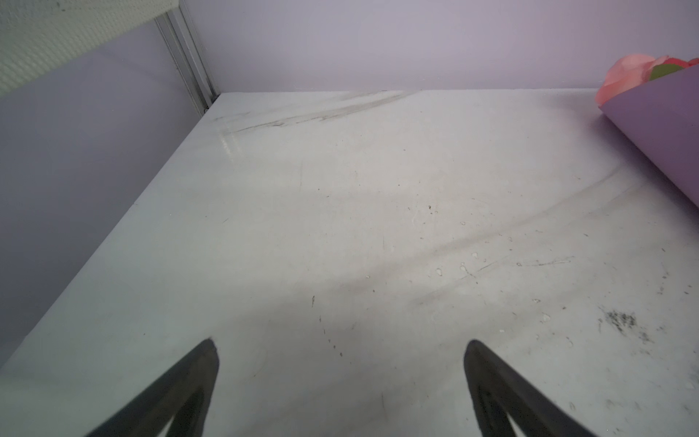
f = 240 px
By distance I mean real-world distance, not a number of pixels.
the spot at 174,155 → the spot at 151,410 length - 31.2 cm
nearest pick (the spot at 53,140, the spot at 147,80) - the spot at 53,140
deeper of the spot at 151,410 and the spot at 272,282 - the spot at 272,282
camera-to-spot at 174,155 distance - 30.6 cm
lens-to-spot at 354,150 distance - 28.6 cm
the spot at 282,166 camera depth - 27.7 cm
